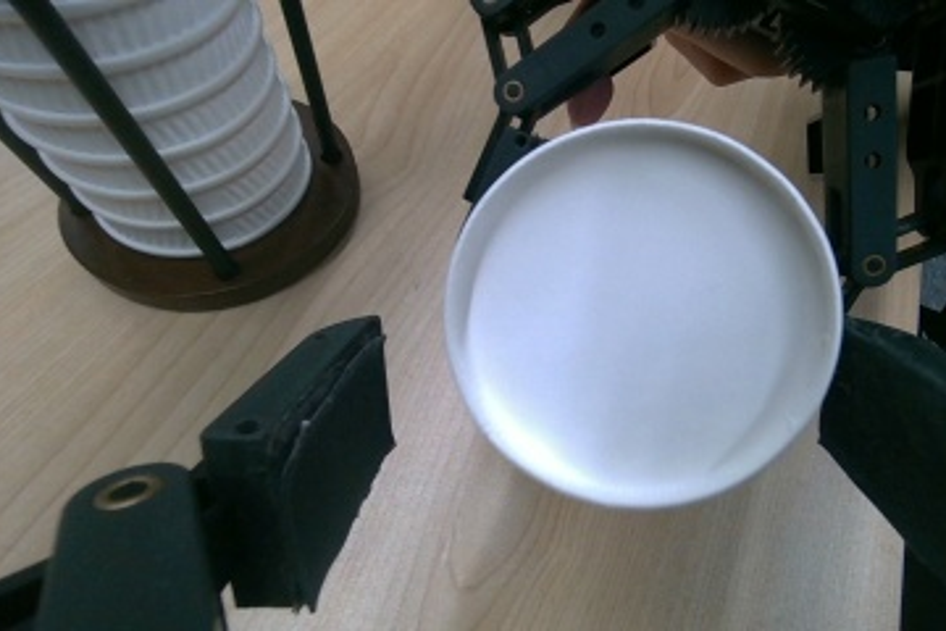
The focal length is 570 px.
Find the distance between the white paper cup near 642,308 and the camera. [mm] Just the number.
Answer:
81
To pick up the white paper cup near 642,308, how wide is it across, in mm? Just the number.
Answer:
54
